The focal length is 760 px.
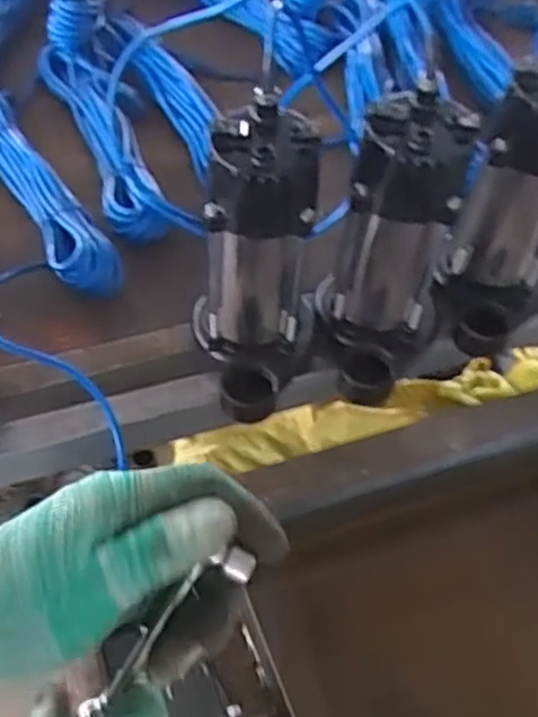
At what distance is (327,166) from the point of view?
2.802 ft

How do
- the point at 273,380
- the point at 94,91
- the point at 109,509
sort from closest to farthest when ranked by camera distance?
the point at 109,509 < the point at 273,380 < the point at 94,91

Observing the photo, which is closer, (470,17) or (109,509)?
(109,509)

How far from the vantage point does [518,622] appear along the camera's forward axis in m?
0.76

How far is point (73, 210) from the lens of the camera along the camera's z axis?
32.36 inches

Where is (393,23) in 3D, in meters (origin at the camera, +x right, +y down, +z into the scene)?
(0.141, -0.387, 0.961)

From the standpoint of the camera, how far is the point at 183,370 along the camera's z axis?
2.484 feet

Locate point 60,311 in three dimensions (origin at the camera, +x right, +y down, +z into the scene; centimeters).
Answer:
(-21.9, -4.9, 79.7)

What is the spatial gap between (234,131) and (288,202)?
6.9 cm

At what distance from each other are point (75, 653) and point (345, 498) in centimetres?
44.4

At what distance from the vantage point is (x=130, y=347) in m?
0.76

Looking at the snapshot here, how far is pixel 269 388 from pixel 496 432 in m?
0.22

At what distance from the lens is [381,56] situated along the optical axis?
0.98 m

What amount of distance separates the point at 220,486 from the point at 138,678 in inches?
4.46

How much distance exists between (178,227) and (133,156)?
119mm

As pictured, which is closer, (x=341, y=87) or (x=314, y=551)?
(x=314, y=551)

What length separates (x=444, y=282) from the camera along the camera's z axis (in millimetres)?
806

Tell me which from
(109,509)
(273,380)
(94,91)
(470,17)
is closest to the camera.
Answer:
(109,509)

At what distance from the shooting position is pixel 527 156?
2.249ft

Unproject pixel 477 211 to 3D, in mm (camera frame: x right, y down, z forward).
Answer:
(192, -134, 754)

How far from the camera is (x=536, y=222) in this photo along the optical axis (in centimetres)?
74.8

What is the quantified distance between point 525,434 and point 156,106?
58.1 cm

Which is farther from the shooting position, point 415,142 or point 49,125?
point 49,125
